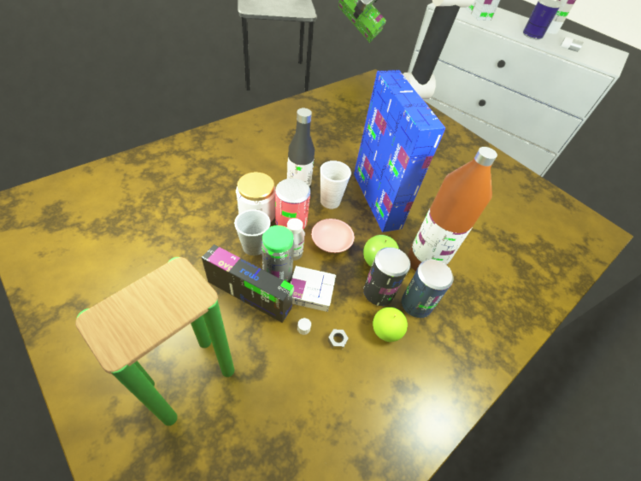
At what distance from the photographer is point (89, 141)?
1.897 metres

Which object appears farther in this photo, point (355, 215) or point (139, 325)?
point (355, 215)

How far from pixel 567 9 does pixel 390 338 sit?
140.2 cm

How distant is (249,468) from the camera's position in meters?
0.556

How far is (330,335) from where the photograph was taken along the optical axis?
682mm

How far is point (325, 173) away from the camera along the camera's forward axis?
34.46 inches

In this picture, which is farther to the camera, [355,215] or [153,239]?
[355,215]

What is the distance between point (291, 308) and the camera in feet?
2.362

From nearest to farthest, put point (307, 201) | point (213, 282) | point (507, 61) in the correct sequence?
point (213, 282) < point (307, 201) < point (507, 61)

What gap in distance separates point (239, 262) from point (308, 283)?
0.147 meters

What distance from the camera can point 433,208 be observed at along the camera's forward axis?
69.4cm

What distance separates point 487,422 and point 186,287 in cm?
96.9

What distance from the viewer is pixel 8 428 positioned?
1094mm

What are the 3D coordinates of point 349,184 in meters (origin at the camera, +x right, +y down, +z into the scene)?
(0.076, -0.151, 0.968)

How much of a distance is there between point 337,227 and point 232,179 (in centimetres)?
30.3

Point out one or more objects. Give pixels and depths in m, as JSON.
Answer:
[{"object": "jar", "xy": [256, 194], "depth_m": 0.774}, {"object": "nut", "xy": [338, 334], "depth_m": 0.694}, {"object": "can", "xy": [291, 202], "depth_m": 0.759}, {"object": "box", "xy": [312, 288], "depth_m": 0.729}]

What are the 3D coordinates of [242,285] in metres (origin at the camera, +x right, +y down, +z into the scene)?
(-0.145, 0.084, 0.675)

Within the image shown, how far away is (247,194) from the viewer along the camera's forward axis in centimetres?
77.1
